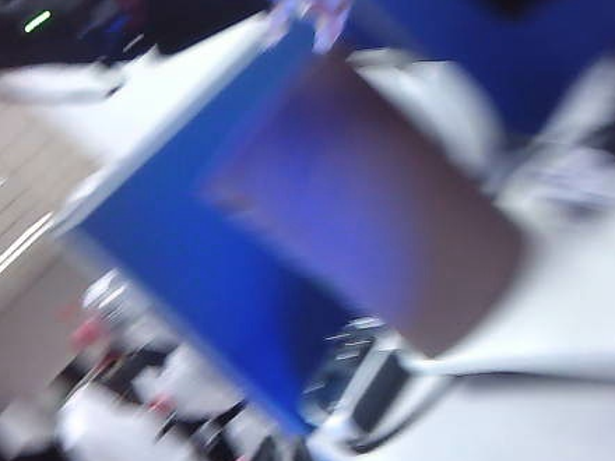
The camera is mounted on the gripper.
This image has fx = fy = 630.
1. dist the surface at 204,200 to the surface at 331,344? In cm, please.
My estimate is 27.4 centimetres.
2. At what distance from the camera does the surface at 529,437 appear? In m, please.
Close to 0.477 metres.
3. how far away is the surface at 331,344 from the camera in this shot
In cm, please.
About 91.6 centimetres from the camera.
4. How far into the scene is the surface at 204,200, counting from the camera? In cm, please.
Roughly 91.1 centimetres from the viewpoint.
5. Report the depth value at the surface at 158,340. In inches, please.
The surface at 158,340 sits about 77.7 inches away.
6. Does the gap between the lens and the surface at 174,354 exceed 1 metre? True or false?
true
